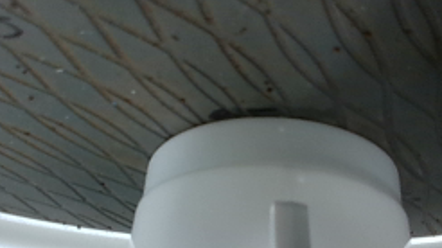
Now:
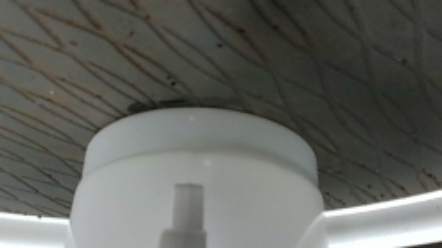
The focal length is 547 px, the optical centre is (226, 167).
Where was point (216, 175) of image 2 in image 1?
[310, 193]
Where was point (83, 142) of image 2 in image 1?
[149, 150]
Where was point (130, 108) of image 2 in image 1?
[212, 115]
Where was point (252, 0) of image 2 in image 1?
out of view
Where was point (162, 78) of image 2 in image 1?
[259, 82]
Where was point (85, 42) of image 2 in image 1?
[188, 37]
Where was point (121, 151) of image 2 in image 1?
[200, 161]
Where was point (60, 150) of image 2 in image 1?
[122, 156]
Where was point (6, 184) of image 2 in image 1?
[53, 189]
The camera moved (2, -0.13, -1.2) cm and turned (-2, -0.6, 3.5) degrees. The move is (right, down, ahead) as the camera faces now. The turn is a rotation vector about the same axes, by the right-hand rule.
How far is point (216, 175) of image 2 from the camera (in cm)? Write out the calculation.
Same point in image 1: (310, 193)
Lens distortion: small
With the camera's turn undone = (310, 193) rotated by (2, 0.6, -3.5) degrees = (317, 169)
Parallax in x = 317 − 216 = 101 px
Pixels from centre = 317 − 226 = 91 px
Depth = (focal length × move right − pixels from centre × move ahead) ÷ parallax = (547 × 2 − 91 × (-1.2)) ÷ 101 = (1094 − (-109.2)) ÷ 101 = 1203.2 ÷ 101 = 11.9 cm
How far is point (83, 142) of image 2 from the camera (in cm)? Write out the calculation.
Same point in image 1: (149, 150)
Lens distortion: small
With the camera's turn undone = (149, 150) rotated by (2, 0.6, -3.5) degrees = (153, 135)
Parallax in x = 153 − 83 = 70 px
Pixels from centre = 153 − 226 = -73 px
Depth = (focal length × move right − pixels from centre × move ahead) ÷ parallax = (547 × 2 − (-73) × (-1.2)) ÷ 70 = (1094 − 87.6) ÷ 70 = 1006.4 ÷ 70 = 14.4 cm
